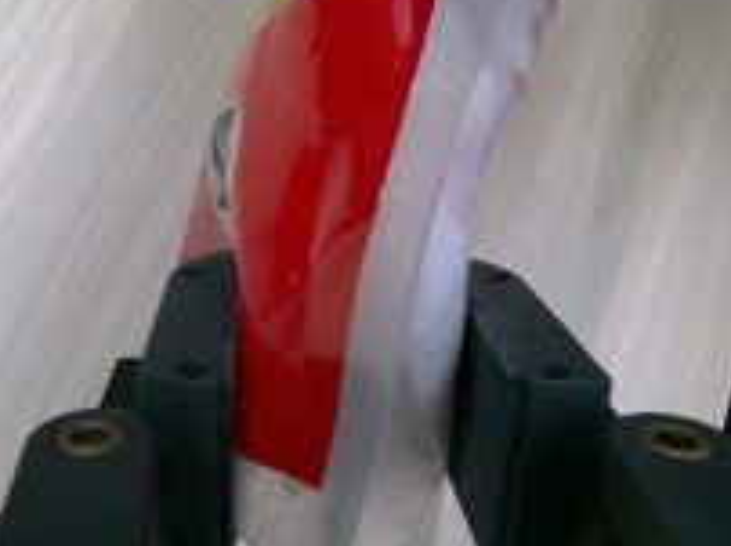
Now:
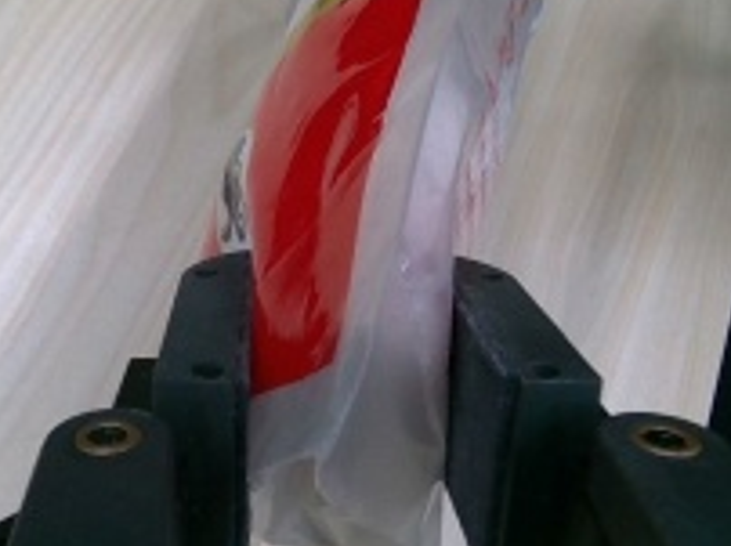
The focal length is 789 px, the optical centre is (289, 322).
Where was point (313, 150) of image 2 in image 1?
moved
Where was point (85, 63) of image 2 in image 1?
out of view
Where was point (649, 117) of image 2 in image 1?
out of view
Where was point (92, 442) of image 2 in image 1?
on the gripper
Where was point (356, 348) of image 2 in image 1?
moved
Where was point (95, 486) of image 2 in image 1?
on the gripper
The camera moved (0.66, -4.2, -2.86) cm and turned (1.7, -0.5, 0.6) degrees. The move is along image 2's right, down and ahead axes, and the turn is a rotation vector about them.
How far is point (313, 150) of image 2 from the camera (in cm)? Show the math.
In image 1: it moved, so can't triangulate
Depth ~ 10.6 cm
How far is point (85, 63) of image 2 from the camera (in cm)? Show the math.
In image 1: out of view, so can't triangulate
Depth ~ 34.8 cm
